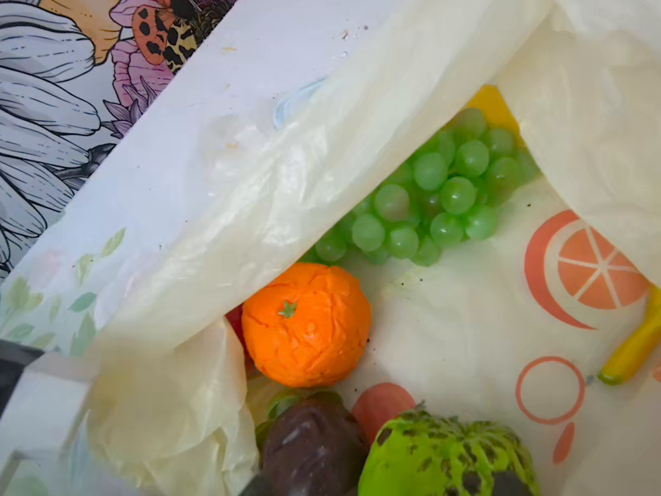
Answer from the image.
Range to the spot at column 44, row 373?
Options: 83 mm | 135 mm
-> 135 mm
Need depth of the spot at column 535, row 114 from the camera.
Options: 249 mm | 477 mm | 130 mm | 913 mm
-> 130 mm
Distance of the spot at column 602, row 476 from the lens?
Options: 136 mm | 64 mm
-> 136 mm
quick q: the spot at column 521, row 311 farther from cam than the spot at column 2, row 71?
Options: Yes | No
-> No
